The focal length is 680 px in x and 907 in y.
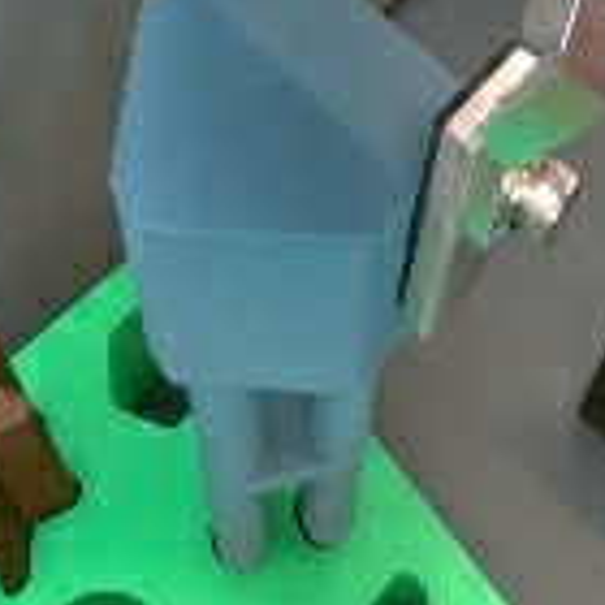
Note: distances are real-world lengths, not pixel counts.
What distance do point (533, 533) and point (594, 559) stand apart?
25 millimetres

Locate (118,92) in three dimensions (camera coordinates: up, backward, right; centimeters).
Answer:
(8.3, -35.3, -9.7)

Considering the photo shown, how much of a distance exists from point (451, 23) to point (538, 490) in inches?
9.77

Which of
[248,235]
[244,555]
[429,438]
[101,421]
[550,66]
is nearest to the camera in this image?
[550,66]

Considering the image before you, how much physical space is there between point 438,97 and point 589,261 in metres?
0.245

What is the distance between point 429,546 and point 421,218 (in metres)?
0.134

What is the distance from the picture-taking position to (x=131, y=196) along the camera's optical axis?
133 mm

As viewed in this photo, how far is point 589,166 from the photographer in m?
0.390

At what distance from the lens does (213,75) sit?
5.79 inches

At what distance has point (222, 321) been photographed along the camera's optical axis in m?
0.146

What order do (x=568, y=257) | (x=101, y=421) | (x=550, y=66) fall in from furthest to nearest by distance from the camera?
1. (x=568, y=257)
2. (x=101, y=421)
3. (x=550, y=66)

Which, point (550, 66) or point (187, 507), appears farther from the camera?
point (187, 507)

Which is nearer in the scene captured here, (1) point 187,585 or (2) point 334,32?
(2) point 334,32

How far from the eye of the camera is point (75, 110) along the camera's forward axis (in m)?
0.341

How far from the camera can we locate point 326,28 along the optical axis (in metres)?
0.156

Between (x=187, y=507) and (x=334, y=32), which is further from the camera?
(x=187, y=507)

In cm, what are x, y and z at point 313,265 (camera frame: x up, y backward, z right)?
(0.5, -13.4, 0.2)

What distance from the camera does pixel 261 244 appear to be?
0.131m

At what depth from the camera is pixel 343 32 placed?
6.12 inches

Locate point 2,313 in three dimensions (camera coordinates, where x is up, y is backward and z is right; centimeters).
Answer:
(-0.4, -32.6, -14.8)

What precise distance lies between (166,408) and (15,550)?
0.105 metres

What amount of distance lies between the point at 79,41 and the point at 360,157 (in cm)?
25.2

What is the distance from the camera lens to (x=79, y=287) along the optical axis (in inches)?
13.63
